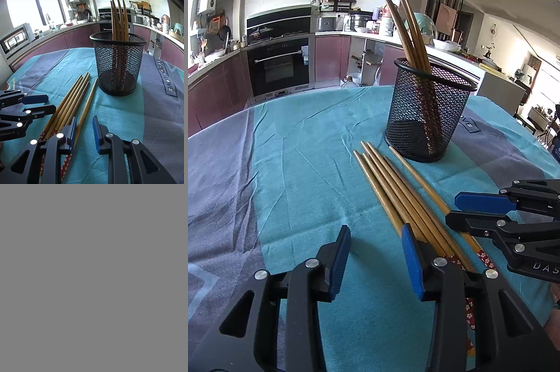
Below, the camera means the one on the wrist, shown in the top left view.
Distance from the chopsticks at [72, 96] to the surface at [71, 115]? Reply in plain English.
About 3.8 centimeters, straight-line.
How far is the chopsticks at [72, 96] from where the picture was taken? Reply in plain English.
About 15.3 centimeters from the camera.
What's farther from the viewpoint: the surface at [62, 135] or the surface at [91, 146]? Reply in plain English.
The surface at [91, 146], by depth.
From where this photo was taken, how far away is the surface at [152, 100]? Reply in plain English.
Roughly 13.1 centimeters from the viewpoint.
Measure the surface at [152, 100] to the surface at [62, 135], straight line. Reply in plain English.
Looks like 15.3 centimeters.
